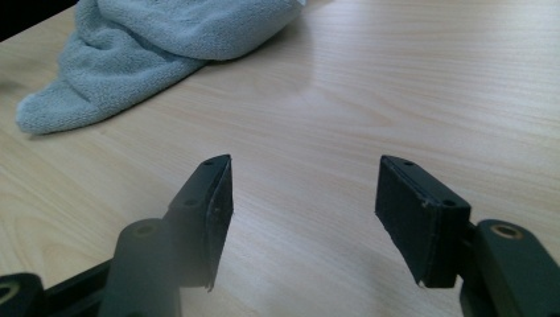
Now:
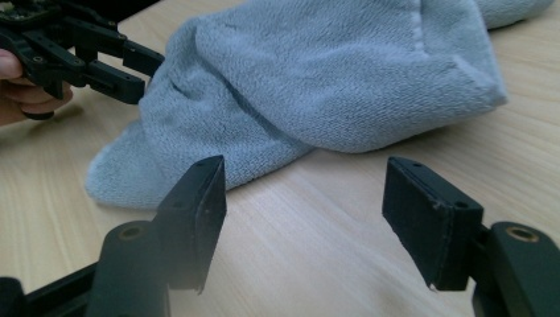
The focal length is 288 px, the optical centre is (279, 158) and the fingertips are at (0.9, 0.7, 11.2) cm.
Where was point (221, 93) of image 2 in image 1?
[125, 37]
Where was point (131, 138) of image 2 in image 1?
[53, 87]
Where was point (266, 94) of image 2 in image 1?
[158, 30]
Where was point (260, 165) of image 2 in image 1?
[164, 79]
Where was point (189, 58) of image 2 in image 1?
[96, 21]
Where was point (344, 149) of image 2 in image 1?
[220, 57]
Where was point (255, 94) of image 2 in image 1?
[150, 31]
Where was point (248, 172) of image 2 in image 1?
[157, 84]
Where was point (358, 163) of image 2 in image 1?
[233, 67]
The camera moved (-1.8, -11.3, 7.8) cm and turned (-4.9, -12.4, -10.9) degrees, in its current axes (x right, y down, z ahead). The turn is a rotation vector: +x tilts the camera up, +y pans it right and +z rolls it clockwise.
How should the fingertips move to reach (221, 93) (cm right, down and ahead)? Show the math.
In image 1: (125, 37)
Lens distortion: small
Without the rotation = (125, 37) rotated by (4.9, 12.4, 10.9) degrees = (219, -3)
Shift in y = -3 - 93 = -96 px
Pixels from centre = -3 - 158 = -161 px
Depth = (focal length × move down - pixels from centre × move ahead) / shift = (288 × (-11.3) - (-161) × 7.8) / (-96) = (-3254.4 - (-1255.8)) / (-96) = -1998.6 / (-96) = 20.8 cm
Right of the camera = (x - centre x) × depth / focal length = (221 - 279) × 20.8 / 288 = -4.2 cm
Down from the camera = (y - centre y) × depth / focal length = (93 - 158) × 20.8 / 288 = -4.7 cm
Offset = (right, down, depth) - fingertips = (-4.2, -4.7, 20.8) - (0.9, 0.7, 11.2) = (-5.1, -5.4, 9.6) cm
Would closing now pinch that exact spot? no
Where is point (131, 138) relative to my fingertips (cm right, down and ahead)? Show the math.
In image 1: (53, 87)
Lens distortion: small
Without the rotation = (53, 87) rotated by (4.9, 12.4, 10.9) degrees = (152, 39)
Shift in y = 39 - 138 = -99 px
Pixels from centre = 39 - 158 = -119 px
Depth = (focal length × move down - pixels from centre × move ahead) / shift = (288 × (-11.3) - (-119) × 7.8) / (-99) = (-3254.4 - (-928.2)) / (-99) = -2326.2 / (-99) = 23.5 cm
Right of the camera = (x - centre x) × depth / focal length = (131 - 279) × 23.5 / 288 = -12.1 cm
Down from the camera = (y - centre y) × depth / focal length = (138 - 158) × 23.5 / 288 = -1.6 cm
Offset = (right, down, depth) - fingertips = (-12.1, -1.6, 23.5) - (0.9, 0.7, 11.2) = (-13.0, -2.3, 12.3) cm
Would closing now pinch that exact spot? no
